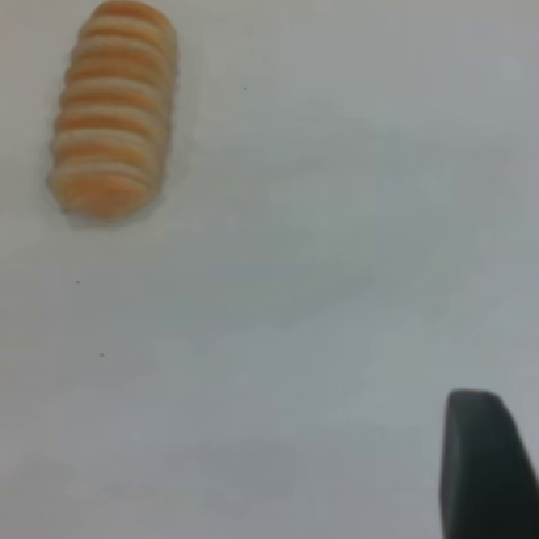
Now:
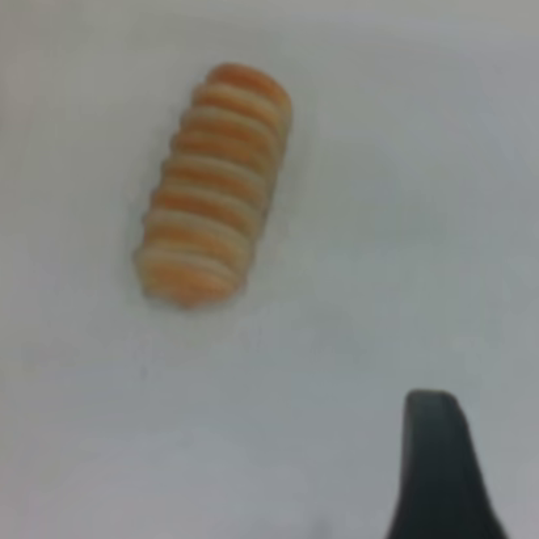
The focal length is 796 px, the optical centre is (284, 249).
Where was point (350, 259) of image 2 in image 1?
[256, 157]
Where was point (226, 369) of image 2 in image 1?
[156, 271]
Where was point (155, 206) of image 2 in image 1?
[59, 131]
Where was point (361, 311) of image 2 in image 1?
[274, 200]
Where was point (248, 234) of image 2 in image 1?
[153, 140]
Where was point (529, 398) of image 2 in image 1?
[440, 246]
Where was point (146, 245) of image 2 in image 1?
[57, 166]
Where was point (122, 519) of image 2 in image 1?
[79, 417]
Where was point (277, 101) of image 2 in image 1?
[159, 24]
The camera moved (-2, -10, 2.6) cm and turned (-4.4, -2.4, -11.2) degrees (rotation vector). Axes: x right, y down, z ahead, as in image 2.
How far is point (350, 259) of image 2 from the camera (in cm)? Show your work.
In image 1: (256, 157)
Lens distortion: small
Corrected for the turn = (256, 157) rotated by (4.4, 2.4, 11.2) degrees = (314, 94)
Shift in y = 94 − 259 = -165 px
Pixels from centre = 94 − 249 = -155 px
Depth = (focal length × move down − pixels from centre × move ahead) ÷ shift = (796 × (-10) − (-155) × 2.6) ÷ (-165) = (-7960 − (-403)) ÷ (-165) = -7557 ÷ (-165) = 45.8 cm
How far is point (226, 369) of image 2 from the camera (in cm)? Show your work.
In image 1: (156, 271)
Lens distortion: small
Corrected for the turn = (156, 271) rotated by (4.4, 2.4, 11.2) degrees = (194, 188)
Shift in y = 188 − 369 = -181 px
Pixels from centre = 188 − 249 = -61 px
Depth = (focal length × move down − pixels from centre × move ahead) ÷ shift = (796 × (-10) − (-61) × 2.6) ÷ (-181) = (-7960 − (-158.6)) ÷ (-181) = -7801.4 ÷ (-181) = 43.1 cm
